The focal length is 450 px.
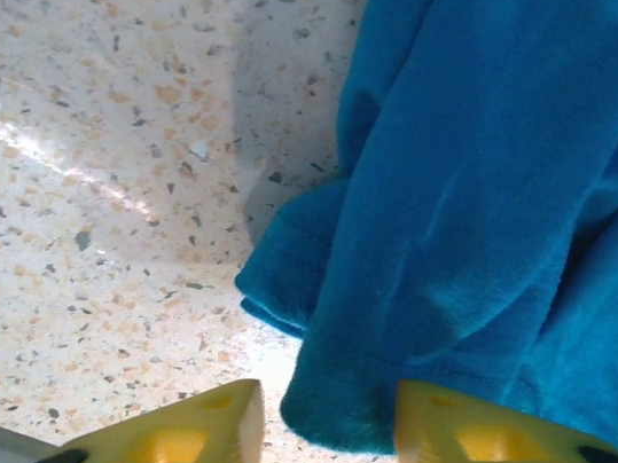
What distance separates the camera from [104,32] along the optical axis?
0.307 feet

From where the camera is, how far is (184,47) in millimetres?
96

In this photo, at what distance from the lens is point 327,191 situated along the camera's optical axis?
0.339ft

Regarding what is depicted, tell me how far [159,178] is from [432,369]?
7.7 cm

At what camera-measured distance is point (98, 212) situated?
0.350 feet

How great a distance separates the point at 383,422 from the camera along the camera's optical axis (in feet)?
0.314

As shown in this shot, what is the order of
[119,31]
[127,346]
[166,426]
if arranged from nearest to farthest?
[166,426], [119,31], [127,346]

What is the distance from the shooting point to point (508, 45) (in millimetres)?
92

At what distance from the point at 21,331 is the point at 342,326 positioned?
0.275 feet

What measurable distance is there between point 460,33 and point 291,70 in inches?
1.43

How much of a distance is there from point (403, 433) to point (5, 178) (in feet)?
0.328

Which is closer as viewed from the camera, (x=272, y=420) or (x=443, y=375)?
(x=443, y=375)

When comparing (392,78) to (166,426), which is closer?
(166,426)

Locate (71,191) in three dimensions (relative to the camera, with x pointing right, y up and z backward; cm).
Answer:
(-5.5, 0.9, -10.4)

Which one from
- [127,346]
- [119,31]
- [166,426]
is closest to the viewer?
[166,426]

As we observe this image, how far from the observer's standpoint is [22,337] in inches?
4.56

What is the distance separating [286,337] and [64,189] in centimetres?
6.7

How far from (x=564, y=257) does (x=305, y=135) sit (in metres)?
0.067

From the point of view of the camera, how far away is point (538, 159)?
96mm

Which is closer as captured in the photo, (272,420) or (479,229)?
(479,229)

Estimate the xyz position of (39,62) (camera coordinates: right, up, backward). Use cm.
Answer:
(-5.6, 3.5, -9.4)

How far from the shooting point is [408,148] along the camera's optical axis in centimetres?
9.3

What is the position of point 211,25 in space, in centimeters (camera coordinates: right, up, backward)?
(-2.1, 4.3, -9.5)
